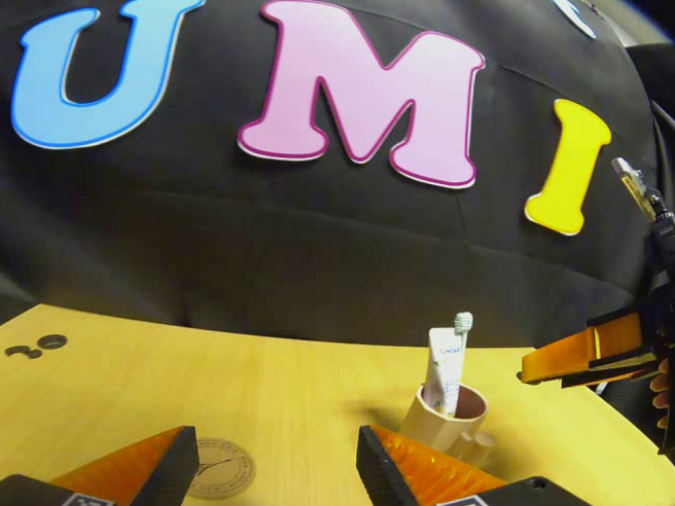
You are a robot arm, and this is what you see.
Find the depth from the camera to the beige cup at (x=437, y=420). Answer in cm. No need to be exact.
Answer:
Approximately 23 cm.
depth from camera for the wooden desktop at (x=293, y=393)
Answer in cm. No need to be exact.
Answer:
Somewhere near 38 cm.
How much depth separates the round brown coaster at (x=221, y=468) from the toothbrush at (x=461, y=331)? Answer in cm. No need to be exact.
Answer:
Around 7 cm, I think.
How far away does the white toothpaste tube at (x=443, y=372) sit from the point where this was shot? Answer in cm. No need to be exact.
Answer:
Around 28 cm.
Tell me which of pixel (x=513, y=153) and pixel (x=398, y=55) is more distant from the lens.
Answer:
Pixel (x=513, y=153) is the more distant one.
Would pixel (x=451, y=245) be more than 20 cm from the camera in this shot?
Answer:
Yes.
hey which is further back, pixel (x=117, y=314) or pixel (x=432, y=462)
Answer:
It would be pixel (x=117, y=314).
